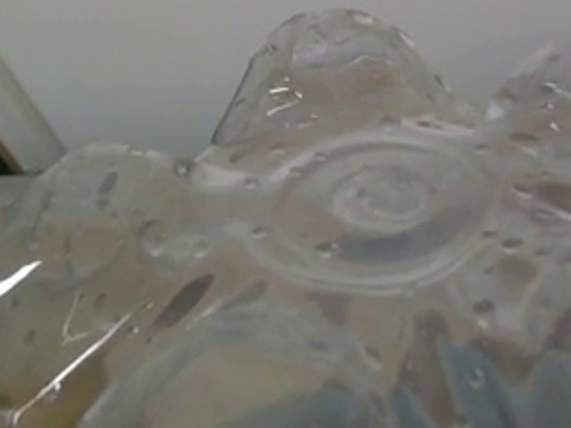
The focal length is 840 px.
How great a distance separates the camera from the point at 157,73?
713 mm

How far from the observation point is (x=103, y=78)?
0.738 metres

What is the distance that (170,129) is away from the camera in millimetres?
763

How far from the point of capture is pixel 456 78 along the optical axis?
0.612 m

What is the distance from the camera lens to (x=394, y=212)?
8.1 centimetres

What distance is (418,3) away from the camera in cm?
57.1

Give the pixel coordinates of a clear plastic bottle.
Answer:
(377, 334)

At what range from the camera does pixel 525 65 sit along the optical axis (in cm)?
57.1

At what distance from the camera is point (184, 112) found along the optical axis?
2.423 feet
